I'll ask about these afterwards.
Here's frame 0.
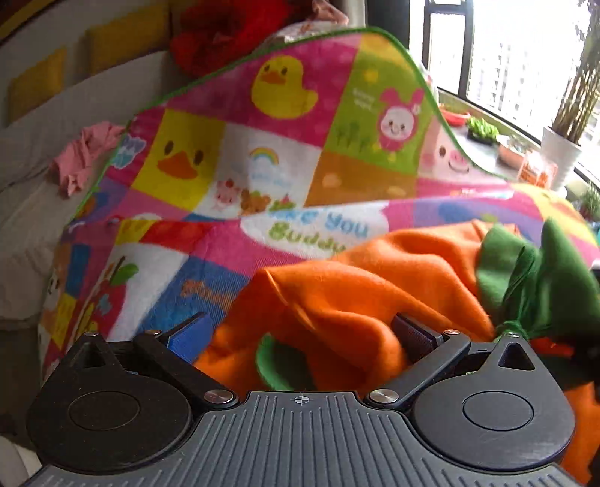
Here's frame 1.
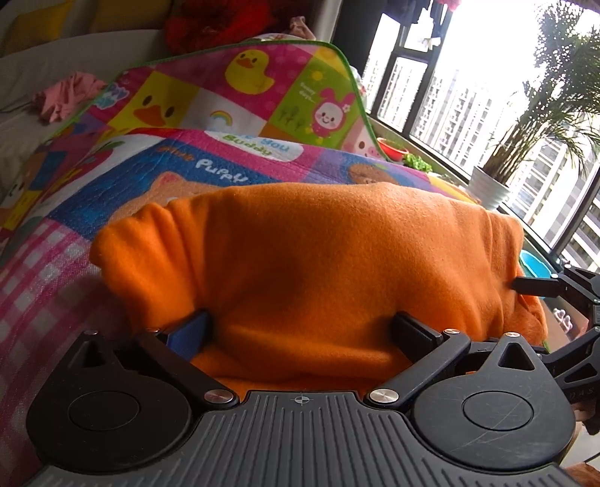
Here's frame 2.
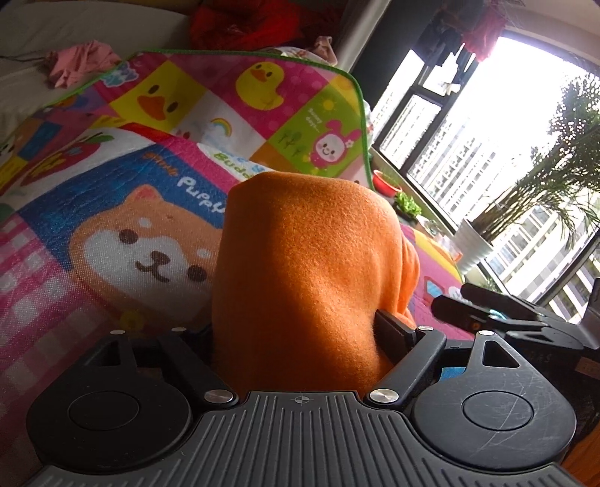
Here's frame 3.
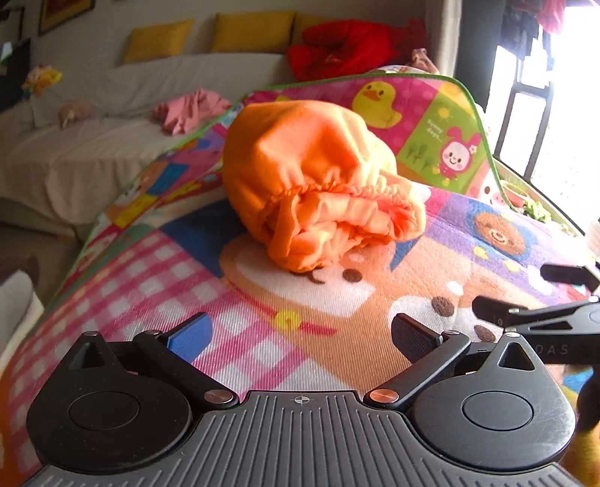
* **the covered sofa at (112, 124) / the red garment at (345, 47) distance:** 970 mm.
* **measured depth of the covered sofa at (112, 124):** 880 mm.
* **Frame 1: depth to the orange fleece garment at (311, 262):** 124 mm.
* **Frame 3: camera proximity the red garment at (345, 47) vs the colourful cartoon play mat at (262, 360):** The colourful cartoon play mat.
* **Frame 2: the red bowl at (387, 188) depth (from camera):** 2486 mm.
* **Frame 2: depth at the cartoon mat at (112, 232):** 183 mm.
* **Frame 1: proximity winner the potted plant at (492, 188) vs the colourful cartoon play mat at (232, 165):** The colourful cartoon play mat.
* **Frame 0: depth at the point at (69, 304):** 348 mm.
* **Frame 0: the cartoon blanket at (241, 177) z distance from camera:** 479 mm.
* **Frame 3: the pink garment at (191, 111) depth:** 805 mm.
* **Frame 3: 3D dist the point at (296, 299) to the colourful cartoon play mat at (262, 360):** 53 mm.
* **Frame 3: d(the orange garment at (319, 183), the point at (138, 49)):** 1568 mm.
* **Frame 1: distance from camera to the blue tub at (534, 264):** 1292 mm.
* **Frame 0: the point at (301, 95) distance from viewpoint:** 415 mm.
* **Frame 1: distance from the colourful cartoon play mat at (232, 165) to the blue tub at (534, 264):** 1847 mm.
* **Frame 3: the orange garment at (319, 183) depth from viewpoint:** 193 mm.
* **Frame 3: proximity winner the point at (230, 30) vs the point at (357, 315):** The point at (357, 315).
